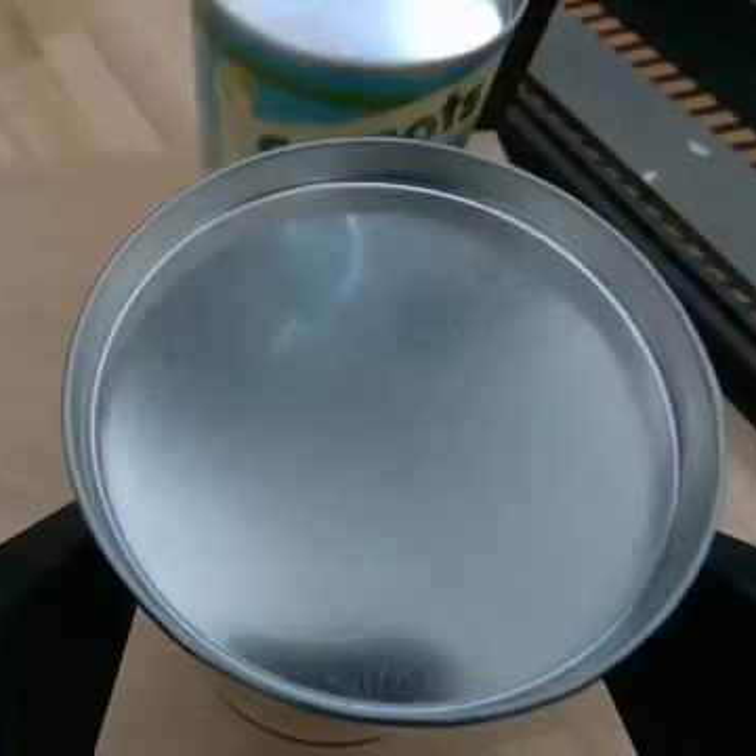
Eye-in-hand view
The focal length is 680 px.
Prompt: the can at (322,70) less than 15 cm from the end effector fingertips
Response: yes

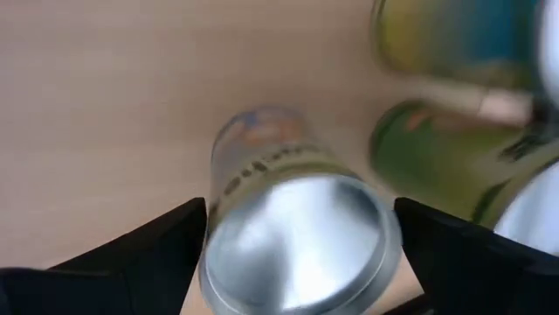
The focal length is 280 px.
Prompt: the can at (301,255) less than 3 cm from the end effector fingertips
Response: yes

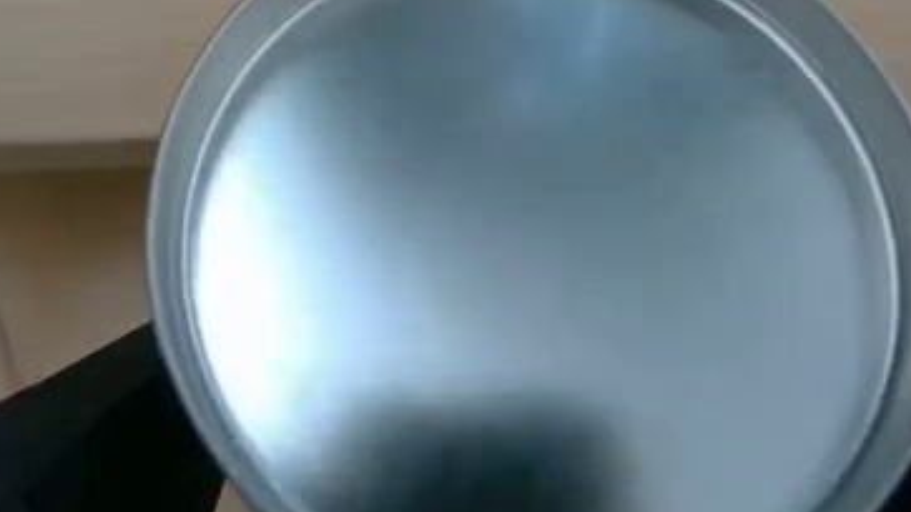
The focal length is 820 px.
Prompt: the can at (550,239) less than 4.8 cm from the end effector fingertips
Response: yes

